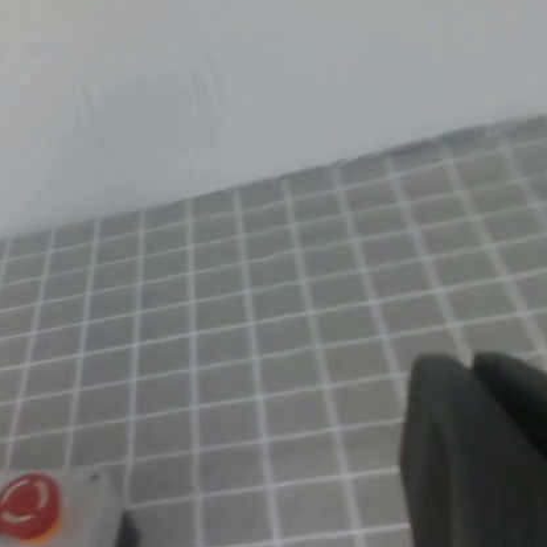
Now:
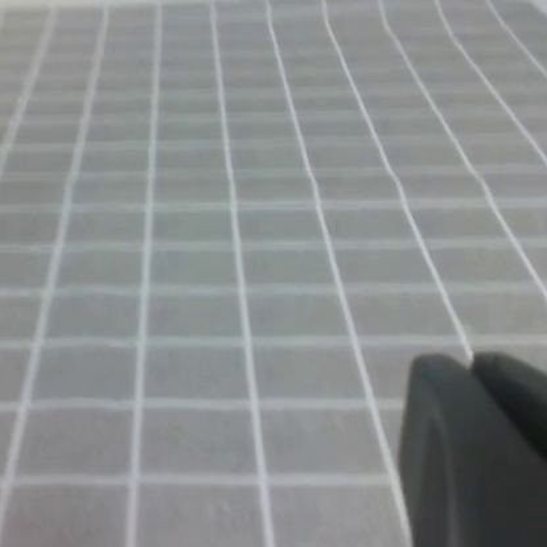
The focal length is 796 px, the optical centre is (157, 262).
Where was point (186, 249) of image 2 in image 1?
[394, 532]
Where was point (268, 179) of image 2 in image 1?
hidden
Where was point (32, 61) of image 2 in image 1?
[192, 285]
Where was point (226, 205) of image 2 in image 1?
hidden
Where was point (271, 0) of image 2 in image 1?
[398, 156]
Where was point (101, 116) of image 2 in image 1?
[272, 354]
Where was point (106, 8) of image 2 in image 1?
[242, 197]
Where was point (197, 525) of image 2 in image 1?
out of view
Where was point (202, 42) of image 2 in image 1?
[344, 231]
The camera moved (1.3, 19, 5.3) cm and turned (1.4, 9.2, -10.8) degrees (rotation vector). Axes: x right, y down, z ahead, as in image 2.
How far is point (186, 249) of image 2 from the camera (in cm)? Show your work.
Same point in image 1: (394, 532)
Lens distortion: small
With the camera's turn undone = (394, 532) rotated by (-1.4, -9.2, 10.8) degrees = (208, 573)
Shift in y = 573 − 249 = 324 px
Pixels from centre = 573 − 262 = 311 px
Depth = (focal length × move down − pixels from centre × move ahead) ÷ shift = (796 × 19 − 311 × 5.3) ÷ 324 = (15124 − 1648.3) ÷ 324 = 13475.7 ÷ 324 = 41.6 cm
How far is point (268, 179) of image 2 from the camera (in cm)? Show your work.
Same point in image 1: hidden, so can't triangulate
Depth ≈ 47.6 cm
